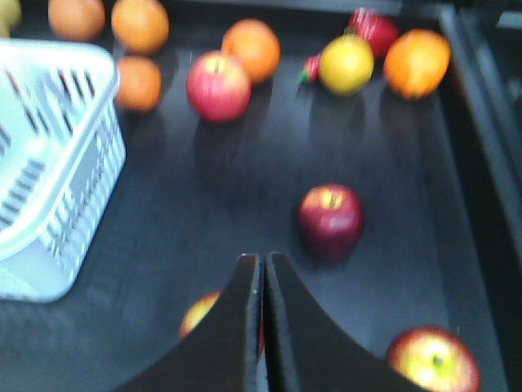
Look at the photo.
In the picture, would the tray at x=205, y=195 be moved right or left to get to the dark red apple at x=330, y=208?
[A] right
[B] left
A
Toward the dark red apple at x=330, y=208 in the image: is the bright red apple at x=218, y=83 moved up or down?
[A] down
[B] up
A
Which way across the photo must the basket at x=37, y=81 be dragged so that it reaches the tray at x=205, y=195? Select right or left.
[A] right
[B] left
A
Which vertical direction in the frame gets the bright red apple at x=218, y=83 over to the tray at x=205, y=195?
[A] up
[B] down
B
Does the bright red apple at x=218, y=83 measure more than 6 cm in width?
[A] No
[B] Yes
B
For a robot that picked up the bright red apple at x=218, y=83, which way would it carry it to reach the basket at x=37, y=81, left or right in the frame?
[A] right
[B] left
B
